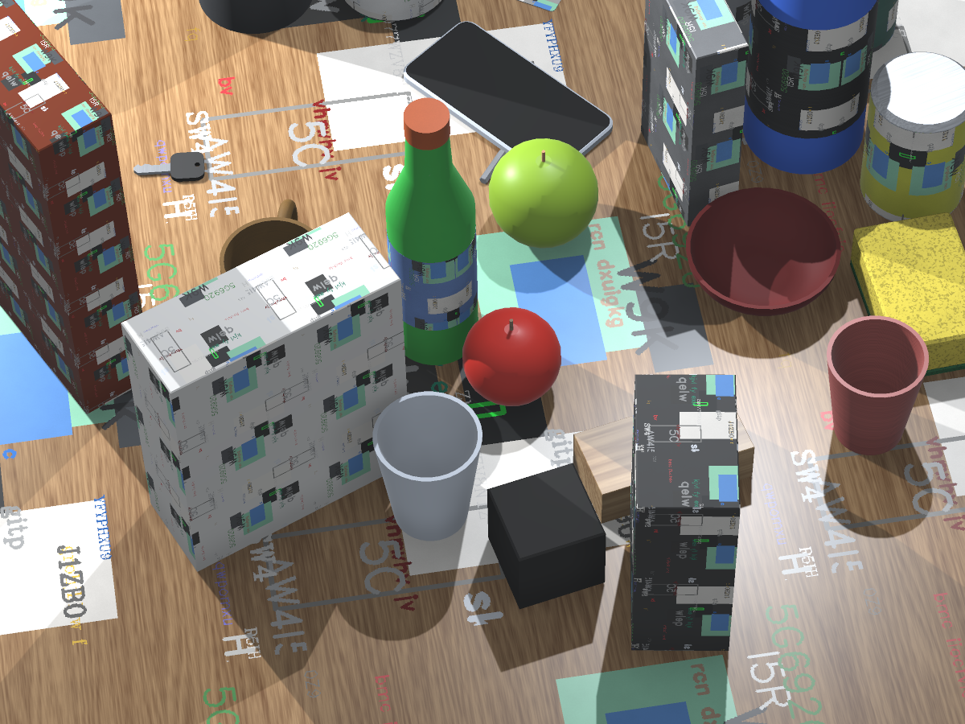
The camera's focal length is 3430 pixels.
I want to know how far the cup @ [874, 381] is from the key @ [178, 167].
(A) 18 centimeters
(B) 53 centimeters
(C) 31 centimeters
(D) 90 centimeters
B
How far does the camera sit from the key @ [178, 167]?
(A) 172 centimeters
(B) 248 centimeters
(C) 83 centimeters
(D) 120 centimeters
B
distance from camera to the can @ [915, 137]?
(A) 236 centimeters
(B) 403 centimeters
A
